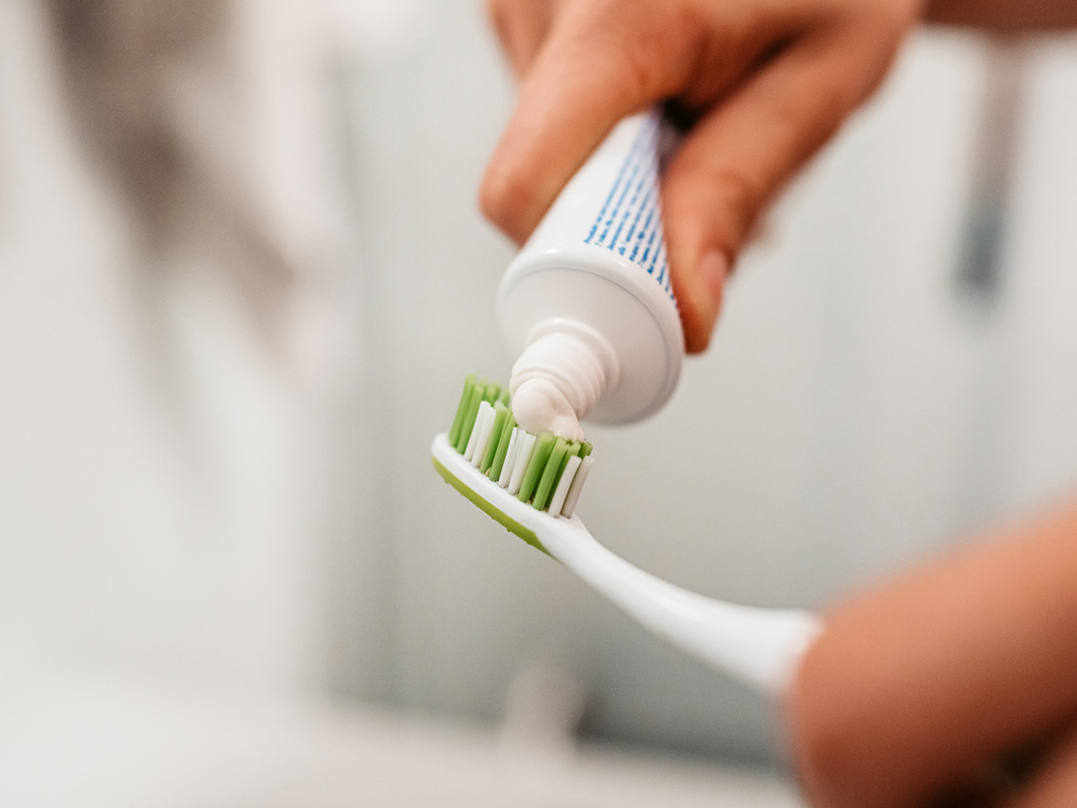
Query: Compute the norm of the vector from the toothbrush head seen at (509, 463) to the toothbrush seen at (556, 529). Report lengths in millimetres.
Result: 16 millimetres
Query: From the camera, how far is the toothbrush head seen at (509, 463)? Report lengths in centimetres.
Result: 19.9 centimetres
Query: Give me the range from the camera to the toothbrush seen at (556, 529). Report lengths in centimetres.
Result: 19.4 centimetres
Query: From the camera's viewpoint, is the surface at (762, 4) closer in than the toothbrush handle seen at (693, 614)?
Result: no
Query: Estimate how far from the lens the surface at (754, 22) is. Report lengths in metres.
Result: 0.254 metres
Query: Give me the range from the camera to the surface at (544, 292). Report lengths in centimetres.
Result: 20.7 centimetres
